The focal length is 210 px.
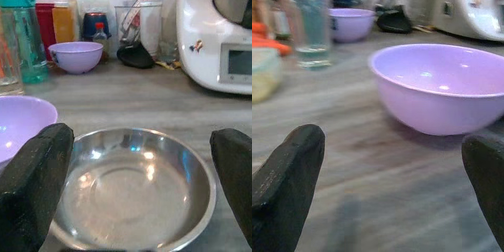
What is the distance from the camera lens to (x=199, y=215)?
16.9cm

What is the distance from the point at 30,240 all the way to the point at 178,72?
569 mm

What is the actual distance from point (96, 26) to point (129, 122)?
0.40m

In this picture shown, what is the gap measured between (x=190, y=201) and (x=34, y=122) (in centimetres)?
19.5

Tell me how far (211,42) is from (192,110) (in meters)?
0.16

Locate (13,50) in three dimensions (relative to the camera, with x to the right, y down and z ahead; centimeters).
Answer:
(-20.5, -13.8, 38.1)

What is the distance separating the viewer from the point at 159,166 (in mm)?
237

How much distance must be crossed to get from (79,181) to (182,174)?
108 millimetres

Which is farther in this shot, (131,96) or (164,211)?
(131,96)

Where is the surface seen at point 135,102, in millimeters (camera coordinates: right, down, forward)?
(17, -45, 401)

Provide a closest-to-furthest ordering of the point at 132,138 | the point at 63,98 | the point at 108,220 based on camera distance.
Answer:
the point at 108,220 < the point at 132,138 < the point at 63,98

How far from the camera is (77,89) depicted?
0.46 metres

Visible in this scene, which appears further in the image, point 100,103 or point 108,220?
point 100,103

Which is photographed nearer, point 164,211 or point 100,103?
point 164,211

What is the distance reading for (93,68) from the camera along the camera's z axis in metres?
0.57

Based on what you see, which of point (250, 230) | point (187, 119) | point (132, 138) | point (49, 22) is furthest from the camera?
point (49, 22)

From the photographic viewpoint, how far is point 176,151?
0.780 feet

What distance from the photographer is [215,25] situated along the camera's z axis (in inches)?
17.18

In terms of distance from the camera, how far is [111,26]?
639mm

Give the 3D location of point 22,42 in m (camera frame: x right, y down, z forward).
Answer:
(-0.217, -0.174, 0.434)

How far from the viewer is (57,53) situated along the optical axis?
0.51 m

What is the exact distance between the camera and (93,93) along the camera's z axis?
1.434ft
